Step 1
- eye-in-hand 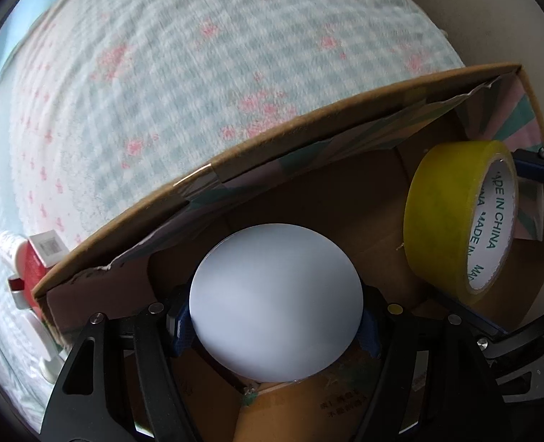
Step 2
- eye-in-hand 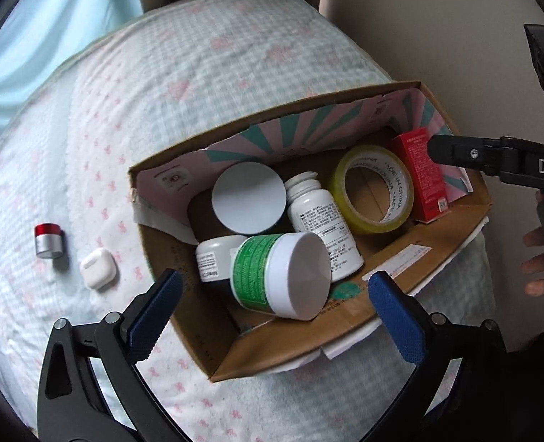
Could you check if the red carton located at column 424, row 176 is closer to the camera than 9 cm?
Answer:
no
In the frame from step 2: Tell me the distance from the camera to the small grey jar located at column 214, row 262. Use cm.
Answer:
about 17.6 cm
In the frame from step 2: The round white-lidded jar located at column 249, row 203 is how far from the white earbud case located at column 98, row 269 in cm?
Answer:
about 21.4 cm
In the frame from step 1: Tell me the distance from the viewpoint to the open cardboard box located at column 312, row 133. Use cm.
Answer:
about 5.6 cm
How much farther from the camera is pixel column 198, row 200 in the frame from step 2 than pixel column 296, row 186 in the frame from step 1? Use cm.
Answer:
8.7 cm
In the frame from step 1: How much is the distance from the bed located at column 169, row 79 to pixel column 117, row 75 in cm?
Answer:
about 6.0 cm
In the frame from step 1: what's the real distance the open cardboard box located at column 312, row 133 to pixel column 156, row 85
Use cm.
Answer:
about 15.4 cm
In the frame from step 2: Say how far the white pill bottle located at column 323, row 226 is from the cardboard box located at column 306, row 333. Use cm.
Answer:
about 9.5 cm
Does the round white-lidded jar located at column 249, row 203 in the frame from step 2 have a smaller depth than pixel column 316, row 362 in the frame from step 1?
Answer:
no
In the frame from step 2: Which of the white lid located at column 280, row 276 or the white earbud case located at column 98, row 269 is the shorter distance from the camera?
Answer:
the white lid
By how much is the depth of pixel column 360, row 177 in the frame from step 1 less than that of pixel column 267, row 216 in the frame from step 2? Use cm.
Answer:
5.1 cm
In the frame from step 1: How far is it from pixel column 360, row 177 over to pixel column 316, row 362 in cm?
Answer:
about 12.2 cm
